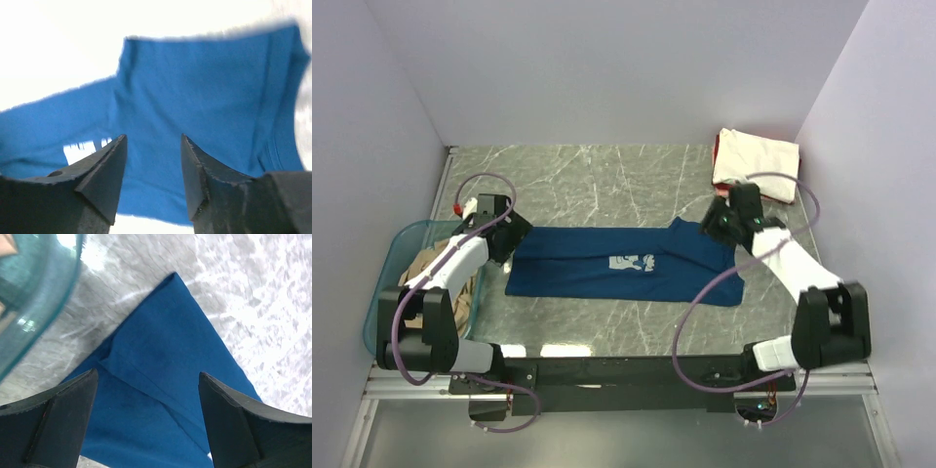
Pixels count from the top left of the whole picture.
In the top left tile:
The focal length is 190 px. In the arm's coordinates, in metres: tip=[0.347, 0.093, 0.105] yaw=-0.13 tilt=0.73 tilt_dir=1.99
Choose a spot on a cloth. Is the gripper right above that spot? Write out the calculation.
Cloth: pixel (195, 92)
Where the gripper would land: (189, 113)
Error right in the picture ≈ 0.007 m
Error up in the picture ≈ 0.025 m
Picture right, in the arm's axes = (cos(yaw), sin(yaw)) = (cos(-0.13), sin(-0.13)) = (0.992, -0.130)
Picture up, in the arm's axes = (-sin(yaw), cos(yaw)) = (0.130, 0.992)
Move = error right × picture right + error up × picture up = 0.007 × (0.992, -0.130) + 0.025 × (0.130, 0.992) = (0.010, 0.024) m
Target = tip + move = (0.347, 0.093) + (0.010, 0.024) = (0.357, 0.117) m
Length of the move = √(0.010² + 0.024²) = 0.026 m
Lined up (within 0.02 m)? 0.026 ≥ 0.02, so no
